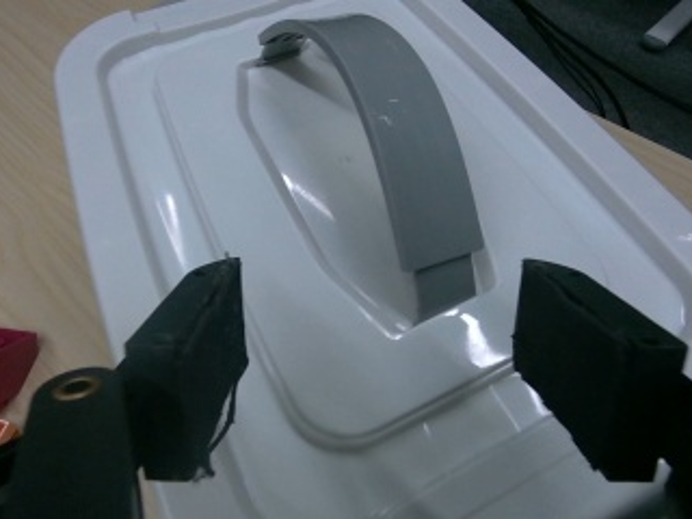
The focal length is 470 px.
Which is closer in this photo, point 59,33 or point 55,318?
point 55,318

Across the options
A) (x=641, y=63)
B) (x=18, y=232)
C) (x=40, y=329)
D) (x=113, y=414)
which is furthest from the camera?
(x=641, y=63)

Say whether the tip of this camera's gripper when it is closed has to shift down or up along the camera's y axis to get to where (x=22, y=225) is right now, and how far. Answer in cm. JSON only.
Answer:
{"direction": "up", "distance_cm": 2.9}

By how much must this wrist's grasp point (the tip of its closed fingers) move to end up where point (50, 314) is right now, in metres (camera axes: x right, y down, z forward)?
(-0.182, 0.026, 0.162)

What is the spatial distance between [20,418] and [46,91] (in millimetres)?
266

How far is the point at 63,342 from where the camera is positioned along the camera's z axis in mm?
265

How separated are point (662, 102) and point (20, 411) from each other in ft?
4.821

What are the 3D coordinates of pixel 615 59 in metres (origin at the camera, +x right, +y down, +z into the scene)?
(0.751, -0.559, 1.310)

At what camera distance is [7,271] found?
0.950ft

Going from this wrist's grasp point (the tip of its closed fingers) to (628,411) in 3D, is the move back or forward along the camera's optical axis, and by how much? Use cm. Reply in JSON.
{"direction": "back", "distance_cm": 4.3}

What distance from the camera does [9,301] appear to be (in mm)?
279

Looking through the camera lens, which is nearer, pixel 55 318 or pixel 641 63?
pixel 55 318

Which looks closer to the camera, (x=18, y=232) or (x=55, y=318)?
(x=55, y=318)

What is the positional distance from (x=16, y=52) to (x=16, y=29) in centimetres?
3.6

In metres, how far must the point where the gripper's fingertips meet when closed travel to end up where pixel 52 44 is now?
0.441

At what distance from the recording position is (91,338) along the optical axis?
266mm

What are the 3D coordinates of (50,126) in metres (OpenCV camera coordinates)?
(-0.226, -0.102, 0.355)

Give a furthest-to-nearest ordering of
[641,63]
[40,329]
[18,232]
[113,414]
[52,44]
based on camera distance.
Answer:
[641,63]
[52,44]
[18,232]
[40,329]
[113,414]

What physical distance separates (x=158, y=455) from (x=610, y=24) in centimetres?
170.8

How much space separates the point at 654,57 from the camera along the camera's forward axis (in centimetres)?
130.9

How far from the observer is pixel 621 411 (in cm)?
6.9

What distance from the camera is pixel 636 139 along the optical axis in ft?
1.109

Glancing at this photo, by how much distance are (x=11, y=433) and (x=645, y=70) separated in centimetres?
156.3

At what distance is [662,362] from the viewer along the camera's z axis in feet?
0.217

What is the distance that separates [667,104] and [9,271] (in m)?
1.447

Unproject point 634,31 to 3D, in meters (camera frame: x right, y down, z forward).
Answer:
(0.841, -0.665, 1.367)

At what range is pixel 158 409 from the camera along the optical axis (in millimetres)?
66
